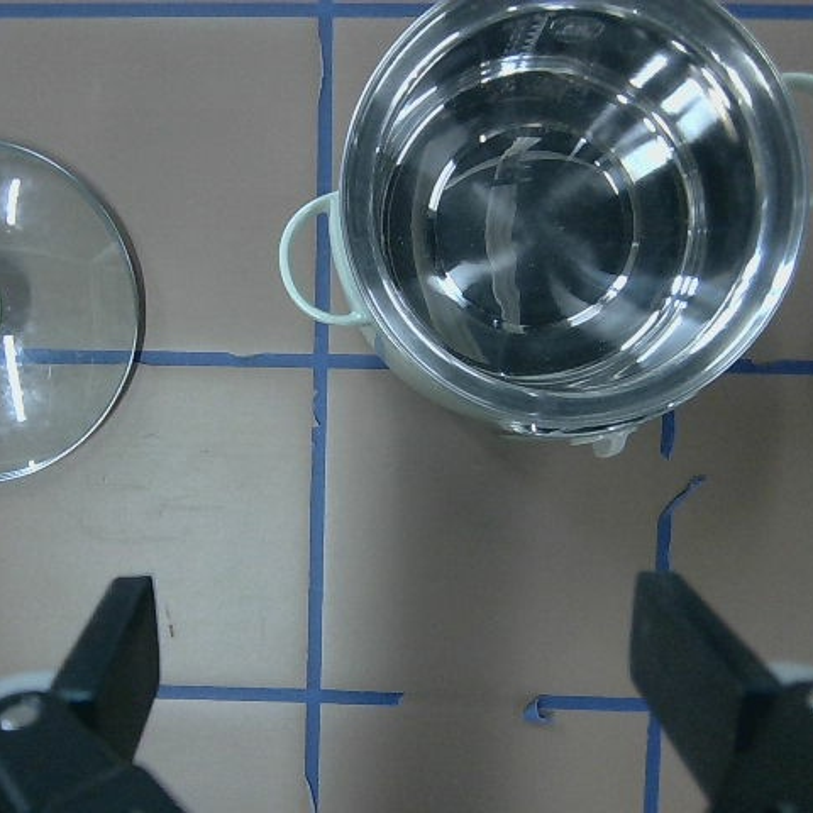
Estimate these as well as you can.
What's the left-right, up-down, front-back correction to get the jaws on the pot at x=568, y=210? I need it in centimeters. Right 12.5 cm, up 8.7 cm, forward 36.2 cm.
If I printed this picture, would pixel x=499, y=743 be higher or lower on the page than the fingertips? Lower.
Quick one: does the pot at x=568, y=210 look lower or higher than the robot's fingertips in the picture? Higher.
